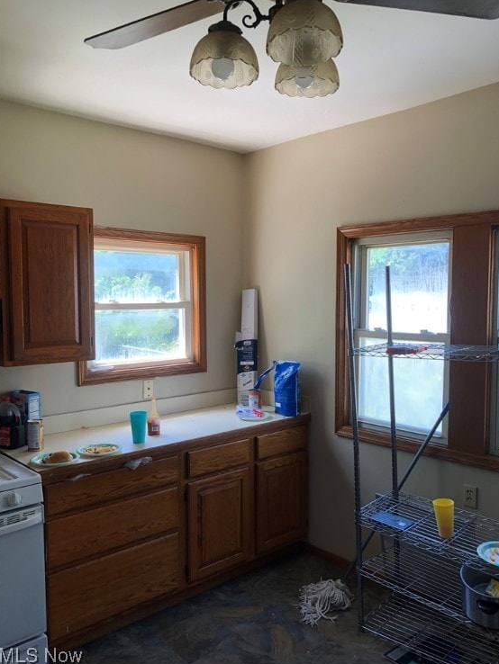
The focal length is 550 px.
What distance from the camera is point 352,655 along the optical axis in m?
2.40

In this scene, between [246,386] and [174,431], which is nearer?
[174,431]

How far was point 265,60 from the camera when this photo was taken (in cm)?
218

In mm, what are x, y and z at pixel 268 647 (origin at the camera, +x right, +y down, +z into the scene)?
(87, 1420, 2465)

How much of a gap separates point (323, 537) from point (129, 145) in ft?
8.36

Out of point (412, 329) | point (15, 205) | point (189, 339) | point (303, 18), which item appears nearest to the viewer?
point (303, 18)

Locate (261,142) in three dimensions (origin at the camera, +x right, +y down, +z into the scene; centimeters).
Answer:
(8, -117, 337)

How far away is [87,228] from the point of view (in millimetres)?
2632

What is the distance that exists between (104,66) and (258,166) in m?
1.49

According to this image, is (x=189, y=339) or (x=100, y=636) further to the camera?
(x=189, y=339)

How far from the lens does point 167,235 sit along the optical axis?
10.7 feet

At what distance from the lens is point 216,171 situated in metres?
3.51

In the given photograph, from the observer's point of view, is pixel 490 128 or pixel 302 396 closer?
pixel 490 128

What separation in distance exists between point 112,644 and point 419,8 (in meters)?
2.69

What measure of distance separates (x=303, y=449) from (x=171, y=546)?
1.00m

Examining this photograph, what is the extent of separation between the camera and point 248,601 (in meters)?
2.83

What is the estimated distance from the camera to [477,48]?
206 centimetres

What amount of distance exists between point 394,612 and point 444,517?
0.76 meters

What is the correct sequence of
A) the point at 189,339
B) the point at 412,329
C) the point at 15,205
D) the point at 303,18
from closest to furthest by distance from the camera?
the point at 303,18 < the point at 15,205 < the point at 412,329 < the point at 189,339

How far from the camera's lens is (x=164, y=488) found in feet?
8.76

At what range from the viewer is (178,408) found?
336cm

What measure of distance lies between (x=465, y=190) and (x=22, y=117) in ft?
7.09

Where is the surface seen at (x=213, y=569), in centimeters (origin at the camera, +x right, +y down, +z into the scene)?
(-19, 125, 289)
